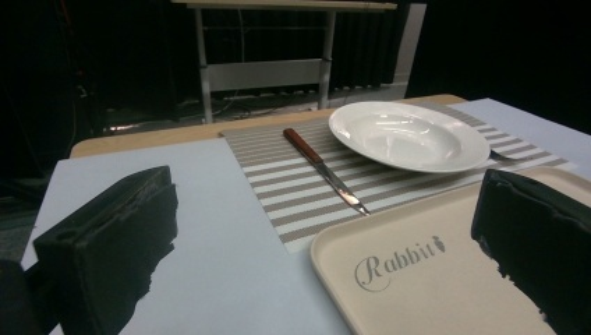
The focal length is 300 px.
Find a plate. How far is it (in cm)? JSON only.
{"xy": [404, 136], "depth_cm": 46.3}
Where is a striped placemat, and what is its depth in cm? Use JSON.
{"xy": [304, 207], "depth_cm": 32.0}
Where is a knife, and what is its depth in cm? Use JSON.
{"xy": [292, 136], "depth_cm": 44.0}
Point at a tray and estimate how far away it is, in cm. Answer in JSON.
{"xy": [413, 282], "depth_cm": 24.3}
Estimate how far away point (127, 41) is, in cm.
148.5
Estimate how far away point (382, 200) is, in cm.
33.7
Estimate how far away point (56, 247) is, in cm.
5.1
